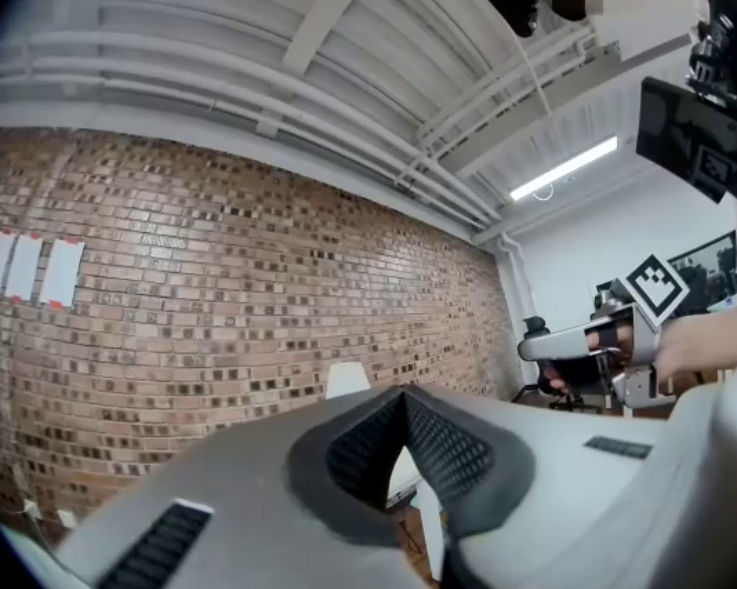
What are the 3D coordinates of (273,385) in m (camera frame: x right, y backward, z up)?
(-0.453, -0.923, -0.434)

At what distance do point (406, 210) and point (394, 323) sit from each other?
3.554ft

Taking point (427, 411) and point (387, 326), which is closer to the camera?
point (427, 411)

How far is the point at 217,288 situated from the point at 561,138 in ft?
10.15

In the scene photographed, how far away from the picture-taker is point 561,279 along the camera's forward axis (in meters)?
1.95

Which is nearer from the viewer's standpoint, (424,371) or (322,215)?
(322,215)

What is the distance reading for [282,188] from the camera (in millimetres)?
1187

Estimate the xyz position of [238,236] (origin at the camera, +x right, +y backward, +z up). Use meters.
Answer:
(-0.688, -0.985, 0.293)

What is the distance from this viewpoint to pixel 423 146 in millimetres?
1367

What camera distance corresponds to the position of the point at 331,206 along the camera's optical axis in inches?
54.00

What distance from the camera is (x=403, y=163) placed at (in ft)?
4.53

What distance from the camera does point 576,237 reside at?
177.7cm

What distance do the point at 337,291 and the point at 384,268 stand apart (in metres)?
0.43

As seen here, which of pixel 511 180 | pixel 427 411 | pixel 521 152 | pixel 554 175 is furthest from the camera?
pixel 511 180

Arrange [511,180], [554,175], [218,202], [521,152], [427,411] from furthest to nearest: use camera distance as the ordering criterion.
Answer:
[511,180] → [521,152] → [554,175] → [218,202] → [427,411]

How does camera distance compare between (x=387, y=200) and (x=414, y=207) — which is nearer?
(x=387, y=200)

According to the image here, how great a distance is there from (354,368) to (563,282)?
8.866 ft

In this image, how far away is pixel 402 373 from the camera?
52.72 inches

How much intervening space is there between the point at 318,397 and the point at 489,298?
7.371ft

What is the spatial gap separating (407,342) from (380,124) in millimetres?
1487

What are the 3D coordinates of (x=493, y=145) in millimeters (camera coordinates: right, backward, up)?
(1044, -1329, 1276)

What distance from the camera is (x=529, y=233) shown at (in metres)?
2.26

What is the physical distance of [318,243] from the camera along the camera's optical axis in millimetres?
1249
